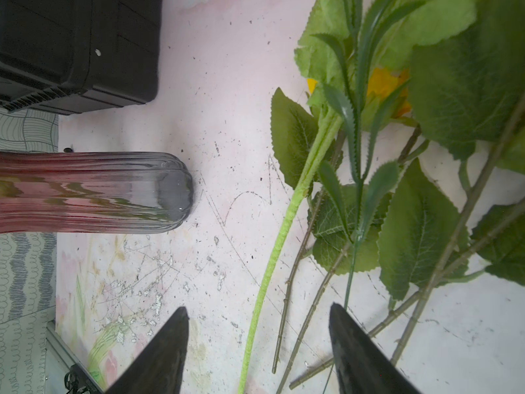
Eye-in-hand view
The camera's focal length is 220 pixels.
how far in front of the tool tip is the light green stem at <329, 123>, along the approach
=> around 8.3 cm
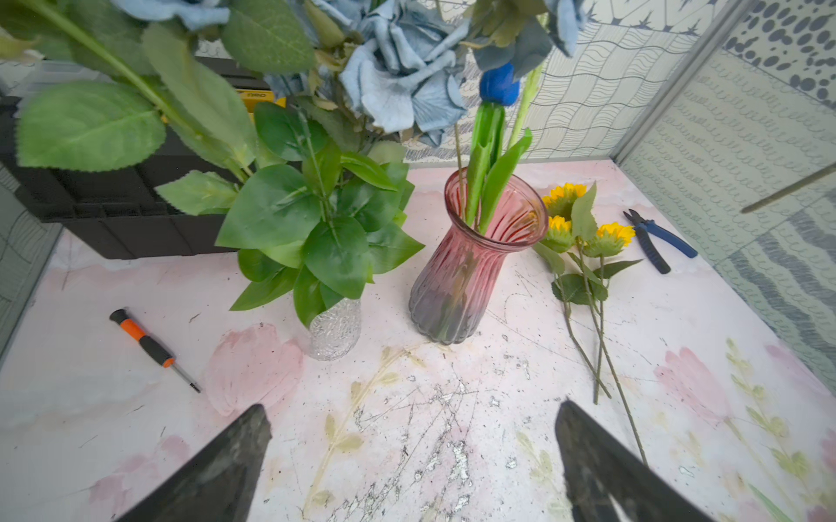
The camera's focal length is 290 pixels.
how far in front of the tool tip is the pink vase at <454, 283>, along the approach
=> around 21.1 cm
